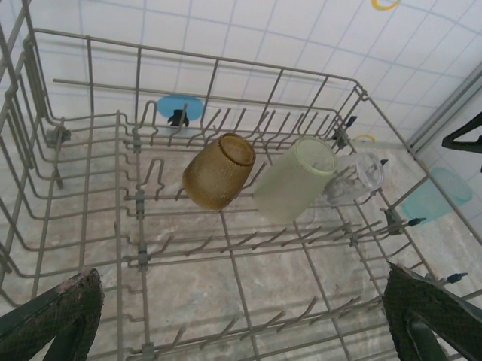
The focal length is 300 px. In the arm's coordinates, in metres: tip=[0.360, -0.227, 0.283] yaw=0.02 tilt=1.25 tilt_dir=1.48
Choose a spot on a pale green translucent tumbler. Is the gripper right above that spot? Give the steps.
Pale green translucent tumbler: pixel (300, 174)
Spot straight below the gripper: below the picture
Gap right in the picture ≈ 0.116 m
Gap up in the picture ≈ 0.207 m
Picture right, in the arm's axes = (cos(yaw), sin(yaw)) = (cos(0.02), sin(0.02)) = (1.000, 0.020)
Picture up, in the arm's axes = (-sin(yaw), cos(yaw)) = (-0.020, 1.000)
Move = gap right · picture right + gap up · picture up = 0.116 · (1.000, 0.020) + 0.207 · (-0.020, 1.000) = (0.112, 0.209) m
Target = tip + move = (0.360, -0.227) + (0.112, 0.209) = (0.472, -0.018) m
Length of the move = √(0.112² + 0.209²) = 0.237 m
Lined up (within 0.02 m)? 0.237 ≥ 0.02, so no
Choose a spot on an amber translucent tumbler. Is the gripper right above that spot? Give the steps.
Amber translucent tumbler: pixel (216, 174)
Spot straight below the gripper: below the picture
Gap right in the picture ≈ 0.018 m
Gap up in the picture ≈ 0.195 m
Picture right, in the arm's axes = (cos(yaw), sin(yaw)) = (cos(0.02), sin(0.02)) = (1.000, 0.020)
Picture up, in the arm's axes = (-sin(yaw), cos(yaw)) = (-0.020, 1.000)
Move = gap right · picture right + gap up · picture up = 0.018 · (1.000, 0.020) + 0.195 · (-0.020, 1.000) = (0.014, 0.195) m
Target = tip + move = (0.360, -0.227) + (0.014, 0.195) = (0.374, -0.032) m
Length of the move = √(0.014² + 0.195²) = 0.196 m
Lined up (within 0.02 m)? 0.196 ≥ 0.02, so no
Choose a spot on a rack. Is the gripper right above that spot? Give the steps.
Rack: pixel (94, 197)
Spot straight below the gripper: below the picture
Gap right in the picture ≈ -0.129 m
Gap up in the picture ≈ 0.222 m
Picture right, in the arm's axes = (cos(yaw), sin(yaw)) = (cos(0.02), sin(0.02)) = (1.000, 0.020)
Picture up, in the arm's axes = (-sin(yaw), cos(yaw)) = (-0.020, 1.000)
Move = gap right · picture right + gap up · picture up = -0.129 · (1.000, 0.020) + 0.222 · (-0.020, 1.000) = (-0.133, 0.219) m
Target = tip + move = (0.360, -0.227) + (-0.133, 0.219) = (0.227, -0.008) m
Length of the move = √((-0.133)² + 0.219²) = 0.256 m
Lined up (within 0.02 m)? 0.256 ≥ 0.02, so no
